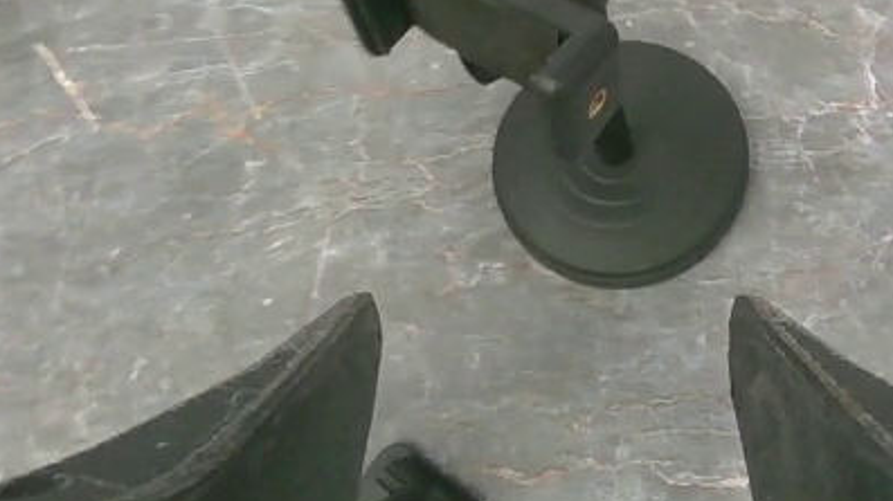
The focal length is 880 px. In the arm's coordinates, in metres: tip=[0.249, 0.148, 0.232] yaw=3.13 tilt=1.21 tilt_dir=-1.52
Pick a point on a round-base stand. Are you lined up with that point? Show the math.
Round-base stand: pixel (610, 225)
Where the gripper would land if lowered vertically: (652, 426)
Error right in the image ≈ -0.014 m
Error up in the image ≈ 0.081 m
Image right, in the arm's axes = (cos(yaw), sin(yaw)) = (cos(3.13), sin(3.13)) = (-1.000, 0.012)
Image up, in the arm's axes = (-sin(yaw), cos(yaw)) = (-0.012, -1.000)
Move = error right × image right + error up × image up = -0.014 × (-1.000, 0.012) + 0.081 × (-0.012, -1.000) = (0.013, -0.081) m
Target = tip + move = (0.249, 0.148) + (0.013, -0.081) = (0.262, 0.067) m
Distance to move = √(0.013² + (-0.081)²) = 0.082 m
Lined up (within 0.02 m)? 0.082 ≥ 0.02, so no
